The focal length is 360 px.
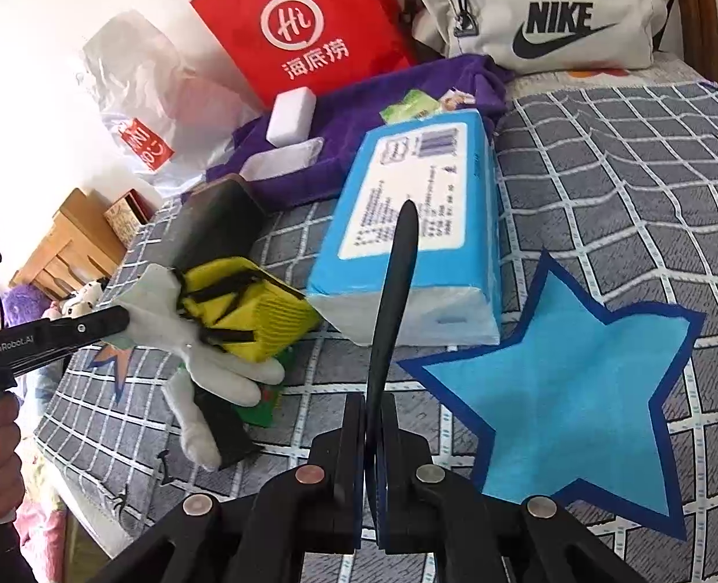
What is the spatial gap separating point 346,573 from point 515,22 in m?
0.51

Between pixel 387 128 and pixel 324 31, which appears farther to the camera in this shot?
pixel 324 31

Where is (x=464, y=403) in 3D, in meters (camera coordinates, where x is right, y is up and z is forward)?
(0.051, -0.055, 0.164)

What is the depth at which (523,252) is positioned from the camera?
204 mm

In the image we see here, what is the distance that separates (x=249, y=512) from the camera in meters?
0.07

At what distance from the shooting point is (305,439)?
0.19m

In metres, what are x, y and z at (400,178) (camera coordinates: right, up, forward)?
(0.024, 0.067, 0.203)

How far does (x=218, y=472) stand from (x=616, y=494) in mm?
229

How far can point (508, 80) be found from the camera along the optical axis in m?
0.35

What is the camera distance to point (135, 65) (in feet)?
1.18

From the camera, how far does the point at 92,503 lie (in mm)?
231

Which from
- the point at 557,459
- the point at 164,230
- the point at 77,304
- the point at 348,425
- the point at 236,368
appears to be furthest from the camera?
the point at 77,304

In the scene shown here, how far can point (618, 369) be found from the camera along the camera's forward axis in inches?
5.25

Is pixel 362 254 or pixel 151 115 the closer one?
pixel 362 254

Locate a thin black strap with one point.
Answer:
(392, 294)

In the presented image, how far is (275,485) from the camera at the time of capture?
0.230ft

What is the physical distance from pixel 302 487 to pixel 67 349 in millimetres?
208

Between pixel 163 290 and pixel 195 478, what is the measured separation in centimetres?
13.3
